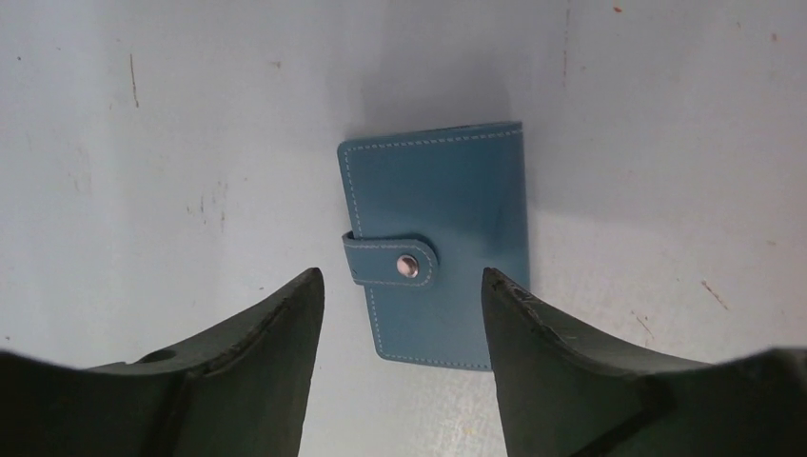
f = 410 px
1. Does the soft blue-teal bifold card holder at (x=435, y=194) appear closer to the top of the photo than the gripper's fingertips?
yes
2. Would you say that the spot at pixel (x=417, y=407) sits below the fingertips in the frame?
yes
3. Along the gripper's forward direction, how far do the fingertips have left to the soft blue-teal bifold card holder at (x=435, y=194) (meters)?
0.032 m
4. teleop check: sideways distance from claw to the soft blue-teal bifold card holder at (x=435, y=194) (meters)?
right by 0.013 m
